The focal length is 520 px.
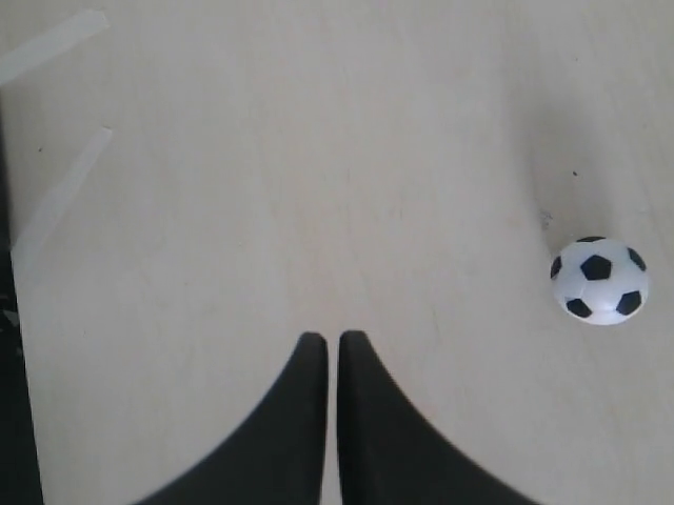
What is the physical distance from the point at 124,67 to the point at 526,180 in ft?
0.806

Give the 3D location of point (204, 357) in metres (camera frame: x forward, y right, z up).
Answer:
(0.282, -0.071, -0.069)

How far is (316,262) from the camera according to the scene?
0.875 feet

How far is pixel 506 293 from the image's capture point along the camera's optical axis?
0.235 metres

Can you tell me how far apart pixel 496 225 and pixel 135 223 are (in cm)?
20.4

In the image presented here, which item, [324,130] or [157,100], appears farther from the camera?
[157,100]

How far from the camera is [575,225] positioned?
229 millimetres

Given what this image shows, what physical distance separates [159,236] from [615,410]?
243mm

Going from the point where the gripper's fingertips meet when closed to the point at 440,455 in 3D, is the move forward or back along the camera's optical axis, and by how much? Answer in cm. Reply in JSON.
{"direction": "back", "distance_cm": 4.9}

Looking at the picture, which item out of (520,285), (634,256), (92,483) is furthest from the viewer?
(92,483)

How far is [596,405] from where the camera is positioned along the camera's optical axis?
21.8 cm

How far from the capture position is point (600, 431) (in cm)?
21.6

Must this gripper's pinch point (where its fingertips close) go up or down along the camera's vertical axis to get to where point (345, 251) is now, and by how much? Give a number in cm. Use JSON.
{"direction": "up", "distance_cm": 2.1}

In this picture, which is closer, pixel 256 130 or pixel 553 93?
pixel 553 93

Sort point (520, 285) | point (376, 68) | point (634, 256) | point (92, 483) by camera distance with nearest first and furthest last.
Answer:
point (634, 256), point (520, 285), point (376, 68), point (92, 483)

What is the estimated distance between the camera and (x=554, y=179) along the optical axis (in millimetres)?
234

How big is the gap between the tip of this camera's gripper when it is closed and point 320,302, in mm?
144

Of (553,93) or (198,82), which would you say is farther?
(198,82)

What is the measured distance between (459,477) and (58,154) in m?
0.339

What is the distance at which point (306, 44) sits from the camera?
0.284 m

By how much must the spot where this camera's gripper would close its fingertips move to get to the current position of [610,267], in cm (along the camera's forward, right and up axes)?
(7.2, 10.2, 1.8)

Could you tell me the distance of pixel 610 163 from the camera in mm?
228

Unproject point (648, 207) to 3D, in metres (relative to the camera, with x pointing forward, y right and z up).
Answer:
(0.221, 0.132, 0.009)

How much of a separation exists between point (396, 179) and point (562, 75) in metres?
0.089

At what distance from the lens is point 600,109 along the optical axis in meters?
0.232

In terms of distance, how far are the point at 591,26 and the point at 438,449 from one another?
230 millimetres

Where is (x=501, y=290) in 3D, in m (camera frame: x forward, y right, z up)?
(0.236, 0.075, -0.027)
